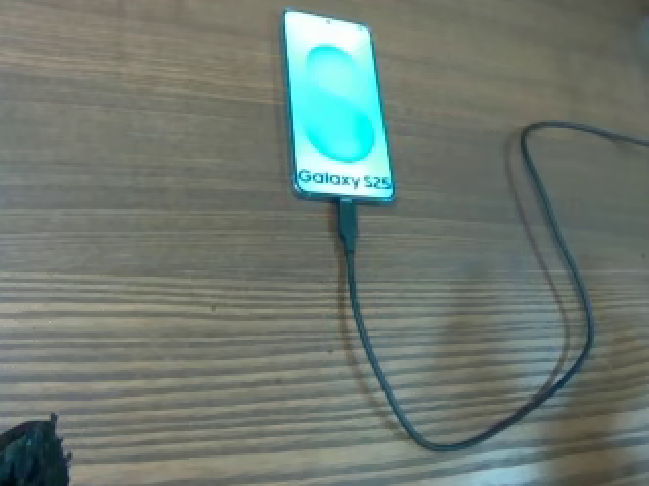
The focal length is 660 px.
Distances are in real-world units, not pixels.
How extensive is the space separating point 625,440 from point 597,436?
2.5cm

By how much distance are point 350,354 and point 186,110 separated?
7.02 inches

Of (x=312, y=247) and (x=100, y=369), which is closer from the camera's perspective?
(x=100, y=369)

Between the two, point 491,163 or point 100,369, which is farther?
point 491,163

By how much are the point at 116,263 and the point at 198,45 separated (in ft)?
0.52

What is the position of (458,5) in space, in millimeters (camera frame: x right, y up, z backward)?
(115, 203, -549)

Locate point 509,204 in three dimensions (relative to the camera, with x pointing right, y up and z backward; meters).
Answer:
(0.138, 0.029, -0.480)

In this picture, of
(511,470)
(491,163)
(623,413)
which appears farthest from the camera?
(491,163)

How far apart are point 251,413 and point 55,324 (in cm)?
10.7

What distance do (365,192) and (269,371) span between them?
0.436ft

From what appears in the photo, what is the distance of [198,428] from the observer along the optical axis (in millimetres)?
341

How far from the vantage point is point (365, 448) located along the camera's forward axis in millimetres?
369

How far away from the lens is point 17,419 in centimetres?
31.5

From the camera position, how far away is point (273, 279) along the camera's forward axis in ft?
1.27

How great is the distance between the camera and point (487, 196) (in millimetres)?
476

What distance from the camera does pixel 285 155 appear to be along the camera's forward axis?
1.391 ft

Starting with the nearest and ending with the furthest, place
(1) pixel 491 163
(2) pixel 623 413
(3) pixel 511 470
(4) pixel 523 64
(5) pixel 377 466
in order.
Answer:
(5) pixel 377 466, (3) pixel 511 470, (2) pixel 623 413, (1) pixel 491 163, (4) pixel 523 64

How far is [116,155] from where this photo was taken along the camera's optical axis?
0.38 meters

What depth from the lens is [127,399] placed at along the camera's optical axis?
334 millimetres

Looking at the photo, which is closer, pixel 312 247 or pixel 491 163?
pixel 312 247

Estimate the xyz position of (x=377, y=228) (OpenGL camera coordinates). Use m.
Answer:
(0.035, 0.009, -0.428)

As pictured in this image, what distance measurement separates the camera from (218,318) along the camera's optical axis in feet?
1.21

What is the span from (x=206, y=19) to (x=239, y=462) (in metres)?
0.28
